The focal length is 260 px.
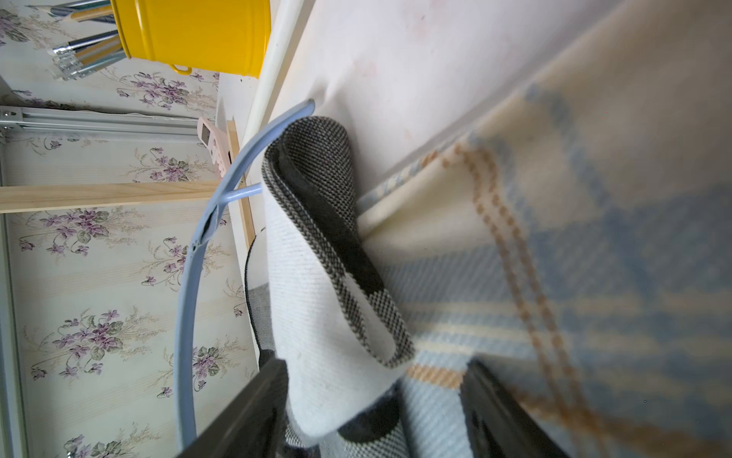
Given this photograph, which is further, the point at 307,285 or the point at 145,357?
the point at 145,357

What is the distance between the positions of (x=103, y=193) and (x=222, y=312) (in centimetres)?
38.6

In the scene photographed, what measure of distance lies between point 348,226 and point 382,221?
17 mm

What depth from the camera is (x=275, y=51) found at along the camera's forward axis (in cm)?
22.2

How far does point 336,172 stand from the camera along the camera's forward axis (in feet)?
0.434

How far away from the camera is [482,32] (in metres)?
0.082

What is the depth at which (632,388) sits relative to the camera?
0.187ft

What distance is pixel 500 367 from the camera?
0.271 feet

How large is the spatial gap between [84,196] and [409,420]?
1.547ft

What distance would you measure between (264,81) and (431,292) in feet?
0.846

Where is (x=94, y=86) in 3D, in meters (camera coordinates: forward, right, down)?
(0.531, -0.570, -0.273)

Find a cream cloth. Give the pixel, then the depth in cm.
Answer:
[554, 198], 6.4 cm

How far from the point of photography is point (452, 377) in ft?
0.324

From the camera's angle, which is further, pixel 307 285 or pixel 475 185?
pixel 307 285

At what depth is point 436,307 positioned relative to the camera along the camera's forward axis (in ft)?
0.331

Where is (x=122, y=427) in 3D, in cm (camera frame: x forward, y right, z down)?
(52.2, -50.1, 37.9)

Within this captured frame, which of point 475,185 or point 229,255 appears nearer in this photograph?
point 475,185

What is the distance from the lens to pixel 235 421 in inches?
2.80
